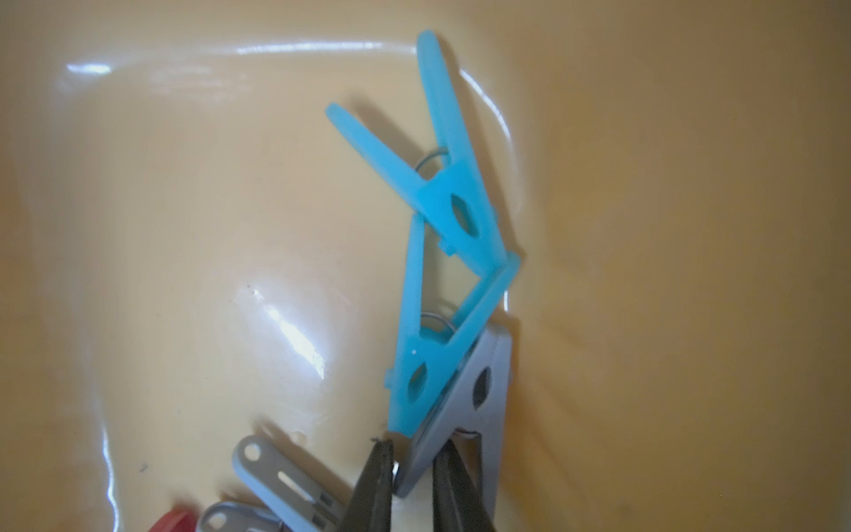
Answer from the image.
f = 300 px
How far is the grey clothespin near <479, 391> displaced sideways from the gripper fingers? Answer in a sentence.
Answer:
Compared with the fingertips, the grey clothespin near <479, 391> sits off to the side by 19 millimetres to the right.
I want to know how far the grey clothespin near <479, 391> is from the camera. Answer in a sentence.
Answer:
The camera is separated from the grey clothespin near <479, 391> by 88 millimetres.
